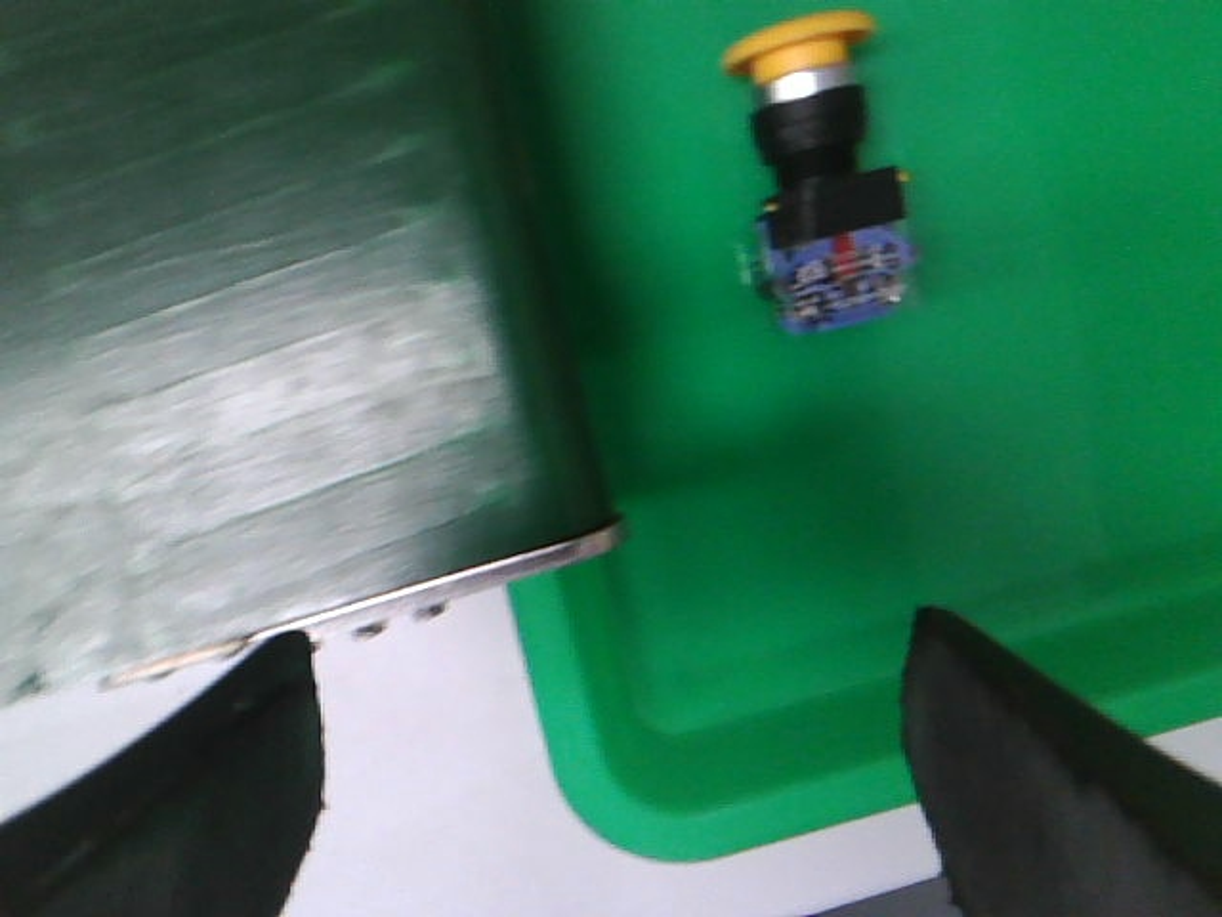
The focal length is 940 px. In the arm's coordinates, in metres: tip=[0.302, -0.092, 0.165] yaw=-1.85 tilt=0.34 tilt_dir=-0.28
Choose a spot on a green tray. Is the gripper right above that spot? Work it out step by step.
Green tray: pixel (999, 449)
Going straight down, the gripper lands at: (623, 535)
Gap right in the image: about 0.109 m
Gap up in the image: about 0.022 m
Image right, in the arm's axes = (cos(yaw), sin(yaw)) = (cos(-1.85), sin(-1.85)) = (-0.276, -0.961)
Image up, in the arm's axes = (-sin(yaw), cos(yaw)) = (0.961, -0.276)
Move = gap right * image right + gap up * image up = 0.109 * (-0.276, -0.961) + 0.022 * (0.961, -0.276) = (-0.009, -0.111) m
New position = tip + move = (0.302, -0.092) + (-0.009, -0.111) = (0.293, -0.203) m
Length of the move = sqrt((-0.009)^2 + (-0.111)^2) = 0.111 m
Lined up (within 0.02 m)? 0.111 >= 0.02, so no
